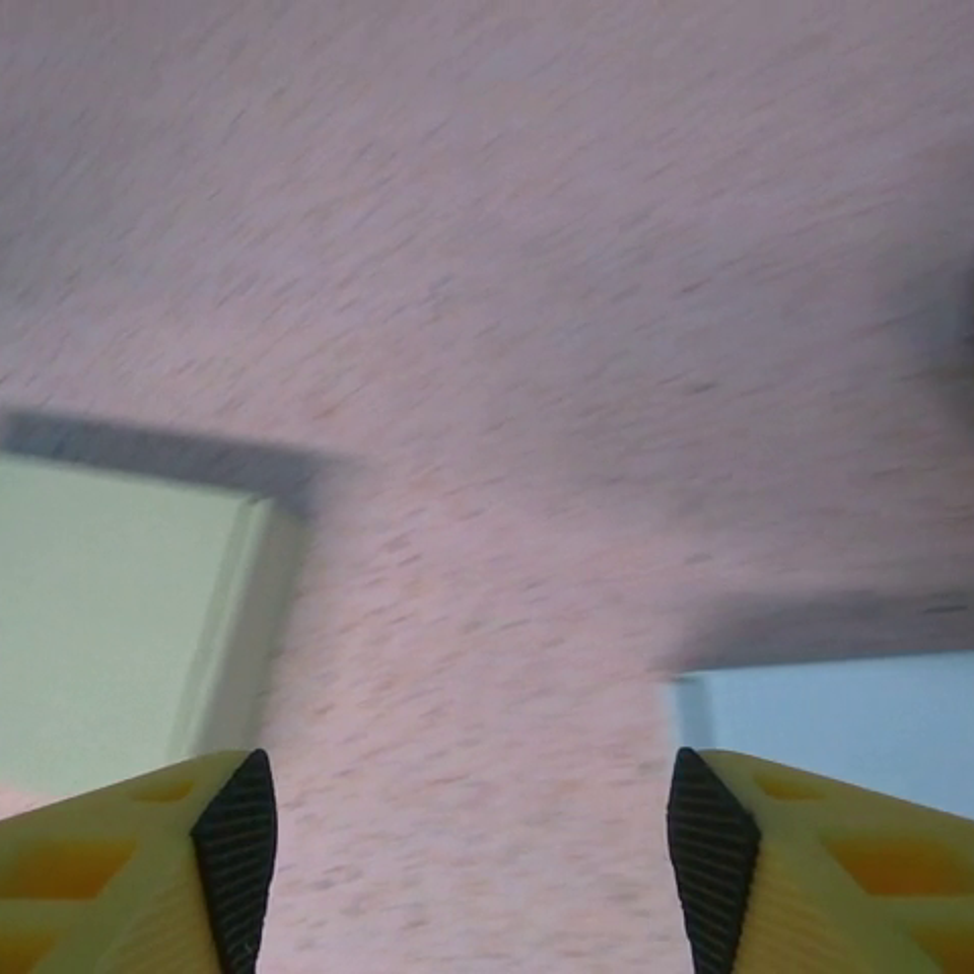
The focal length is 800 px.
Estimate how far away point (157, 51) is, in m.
0.386
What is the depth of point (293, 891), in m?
0.255
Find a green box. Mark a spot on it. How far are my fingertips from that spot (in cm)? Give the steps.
Where the fingertips would meet: at (471, 790), depth ≈ 9.3 cm
Green box: at (47, 628), depth ≈ 25.6 cm
Forward = object depth − fingertip depth = 25.6 − 9.3 = 16.3 cm
Right of the fingertips ≈ -13.5 cm
Down from the fingertips ≈ 0.9 cm
Distance = √(forward² + right² + down²) = √(16.3² + (-13.5)² + 0.9²) = 21.2 cm
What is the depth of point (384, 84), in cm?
34.9
